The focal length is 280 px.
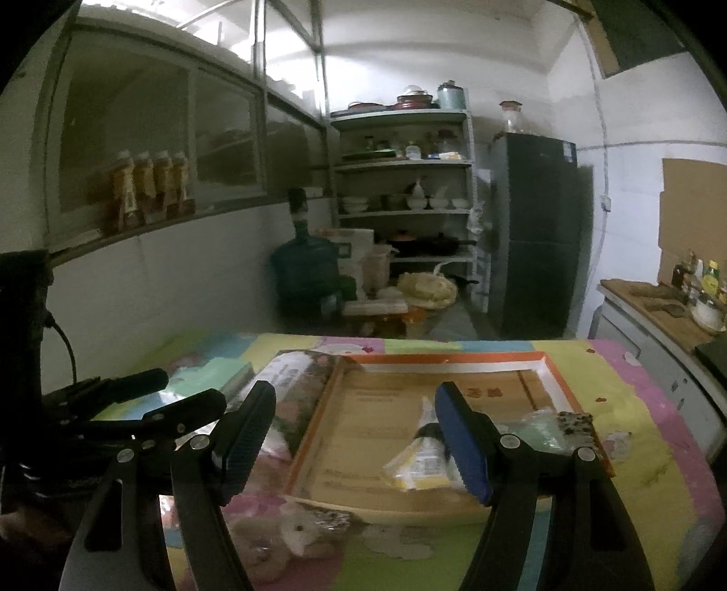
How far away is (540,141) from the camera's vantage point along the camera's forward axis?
123.6 centimetres

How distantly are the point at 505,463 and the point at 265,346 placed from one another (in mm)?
483

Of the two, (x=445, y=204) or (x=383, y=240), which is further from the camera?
(x=383, y=240)

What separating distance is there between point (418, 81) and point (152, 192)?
222.5cm

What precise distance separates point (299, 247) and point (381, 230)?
1.228 metres

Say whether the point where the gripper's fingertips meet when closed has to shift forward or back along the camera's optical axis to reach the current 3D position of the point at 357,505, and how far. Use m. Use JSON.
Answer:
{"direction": "forward", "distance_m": 0.074}

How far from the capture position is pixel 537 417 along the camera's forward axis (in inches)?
7.74

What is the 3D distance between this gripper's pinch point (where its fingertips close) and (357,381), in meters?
0.253

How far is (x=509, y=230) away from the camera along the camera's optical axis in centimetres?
156.9

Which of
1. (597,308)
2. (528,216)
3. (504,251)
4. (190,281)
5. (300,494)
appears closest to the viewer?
(300,494)

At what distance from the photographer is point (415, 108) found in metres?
1.554

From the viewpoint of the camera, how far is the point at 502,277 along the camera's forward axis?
1768 mm

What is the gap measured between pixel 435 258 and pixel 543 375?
166.5cm

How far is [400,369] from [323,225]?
1.531 metres

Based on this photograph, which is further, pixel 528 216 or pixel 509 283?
pixel 509 283

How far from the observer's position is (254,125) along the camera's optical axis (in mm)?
1020

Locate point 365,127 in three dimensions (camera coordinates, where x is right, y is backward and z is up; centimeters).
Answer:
(5.3, -185.0, 142.7)

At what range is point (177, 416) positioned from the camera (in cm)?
11.3

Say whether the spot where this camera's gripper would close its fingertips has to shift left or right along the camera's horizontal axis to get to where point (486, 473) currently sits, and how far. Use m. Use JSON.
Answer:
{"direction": "right", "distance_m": 0.036}

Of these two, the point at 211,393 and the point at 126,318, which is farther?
the point at 126,318

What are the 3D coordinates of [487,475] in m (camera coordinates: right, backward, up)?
(0.037, -0.064, -0.048)

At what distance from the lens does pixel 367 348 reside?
460mm

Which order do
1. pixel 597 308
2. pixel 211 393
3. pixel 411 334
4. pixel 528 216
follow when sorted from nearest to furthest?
pixel 211 393
pixel 411 334
pixel 597 308
pixel 528 216

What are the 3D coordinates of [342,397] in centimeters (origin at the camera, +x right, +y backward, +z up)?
(-2.0, -34.6, -11.1)

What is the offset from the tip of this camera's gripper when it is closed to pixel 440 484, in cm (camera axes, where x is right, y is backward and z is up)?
(6.5, -5.8, -10.5)

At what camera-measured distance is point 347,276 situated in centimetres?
139.3

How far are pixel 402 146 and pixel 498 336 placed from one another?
5.382ft
